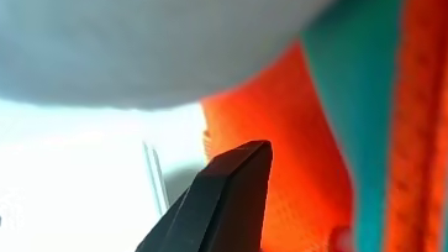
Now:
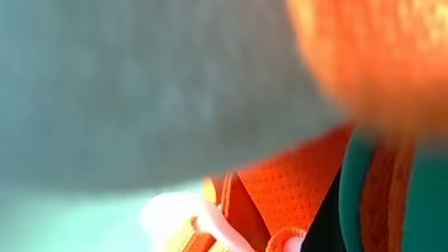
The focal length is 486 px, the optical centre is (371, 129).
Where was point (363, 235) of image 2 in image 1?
moved
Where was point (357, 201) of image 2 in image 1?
moved
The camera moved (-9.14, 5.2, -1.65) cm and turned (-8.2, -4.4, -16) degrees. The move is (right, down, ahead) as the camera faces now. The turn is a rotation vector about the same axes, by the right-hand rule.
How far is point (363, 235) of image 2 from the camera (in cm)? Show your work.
Same point in image 1: it moved, so can't triangulate
Depth by eye: about 7.8 cm
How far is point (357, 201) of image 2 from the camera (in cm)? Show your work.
Same point in image 1: it moved, so can't triangulate
Depth by eye: about 7.8 cm
